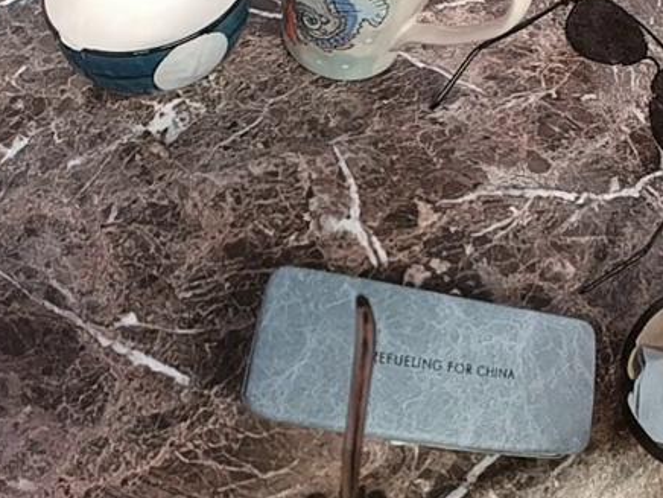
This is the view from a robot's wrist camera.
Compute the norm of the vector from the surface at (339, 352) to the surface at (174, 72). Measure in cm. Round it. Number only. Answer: 15
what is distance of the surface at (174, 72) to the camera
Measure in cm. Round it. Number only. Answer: 24
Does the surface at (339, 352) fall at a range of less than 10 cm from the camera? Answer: No.
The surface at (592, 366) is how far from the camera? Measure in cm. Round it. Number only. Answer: 23
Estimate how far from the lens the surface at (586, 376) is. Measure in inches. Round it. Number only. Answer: 9
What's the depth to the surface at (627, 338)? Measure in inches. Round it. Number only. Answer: 11
